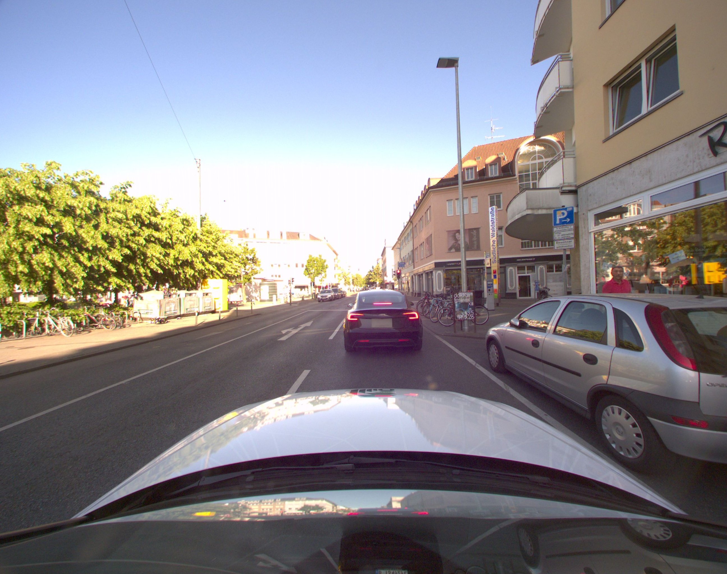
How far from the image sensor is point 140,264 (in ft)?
46.5

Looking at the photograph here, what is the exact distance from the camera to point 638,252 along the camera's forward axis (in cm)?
821

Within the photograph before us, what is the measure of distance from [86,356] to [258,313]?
11787mm

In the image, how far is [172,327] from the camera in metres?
12.6

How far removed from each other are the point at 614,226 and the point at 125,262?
1999 centimetres

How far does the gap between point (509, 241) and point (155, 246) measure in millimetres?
26615

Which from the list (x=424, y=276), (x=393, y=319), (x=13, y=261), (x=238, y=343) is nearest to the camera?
(x=393, y=319)

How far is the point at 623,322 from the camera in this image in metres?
2.45

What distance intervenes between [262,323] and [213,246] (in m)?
10.5

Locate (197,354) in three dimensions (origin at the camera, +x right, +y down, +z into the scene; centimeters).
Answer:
(-426, 170, 676)

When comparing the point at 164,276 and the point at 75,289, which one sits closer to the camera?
the point at 75,289

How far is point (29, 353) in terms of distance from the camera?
24.7 feet

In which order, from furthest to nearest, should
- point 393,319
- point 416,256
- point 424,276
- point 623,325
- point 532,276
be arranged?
1. point 416,256
2. point 424,276
3. point 532,276
4. point 393,319
5. point 623,325

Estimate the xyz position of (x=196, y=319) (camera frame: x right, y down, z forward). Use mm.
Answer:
(-9935, 1933, 15702)

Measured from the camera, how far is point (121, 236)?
13.0 meters

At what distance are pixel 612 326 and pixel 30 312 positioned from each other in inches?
667

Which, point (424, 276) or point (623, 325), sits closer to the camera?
point (623, 325)

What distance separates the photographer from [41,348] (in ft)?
26.8

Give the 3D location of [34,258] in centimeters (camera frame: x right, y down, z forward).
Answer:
(-1220, -98, 993)

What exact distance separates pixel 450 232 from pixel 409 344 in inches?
906

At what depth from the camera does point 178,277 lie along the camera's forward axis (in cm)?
1729

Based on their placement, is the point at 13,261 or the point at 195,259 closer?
the point at 13,261

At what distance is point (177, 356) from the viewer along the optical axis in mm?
6728
